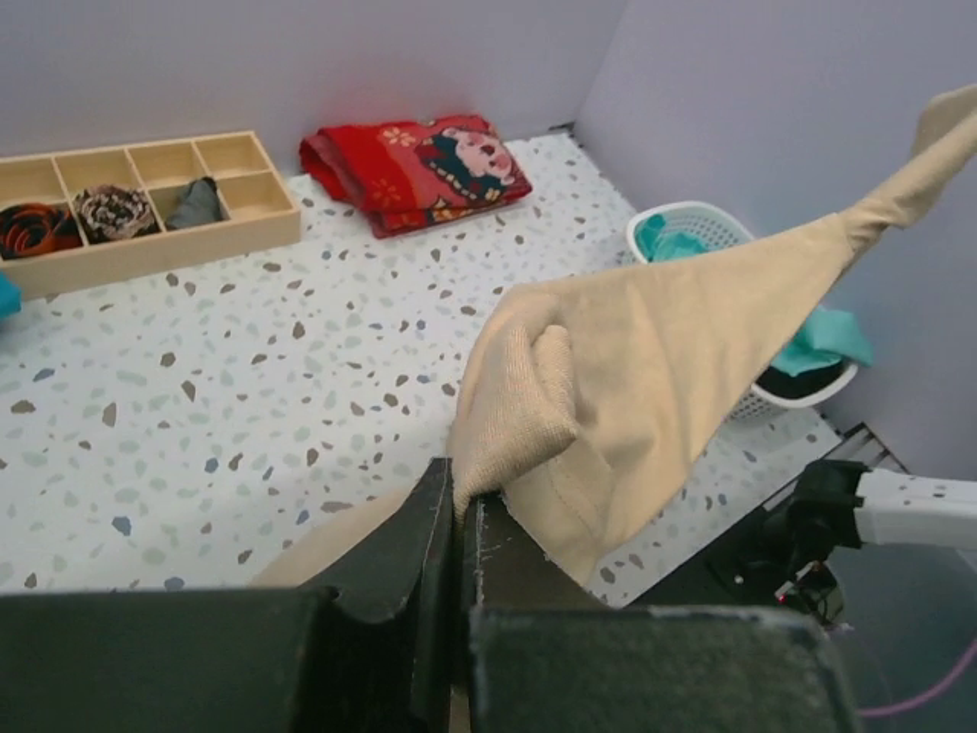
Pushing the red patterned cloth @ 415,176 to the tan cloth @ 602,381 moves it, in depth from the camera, closer
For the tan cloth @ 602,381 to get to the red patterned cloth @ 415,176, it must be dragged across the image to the left.
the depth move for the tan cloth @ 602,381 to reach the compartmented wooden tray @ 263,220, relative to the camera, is farther
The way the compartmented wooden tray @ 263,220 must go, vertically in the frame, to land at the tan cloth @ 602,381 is down.
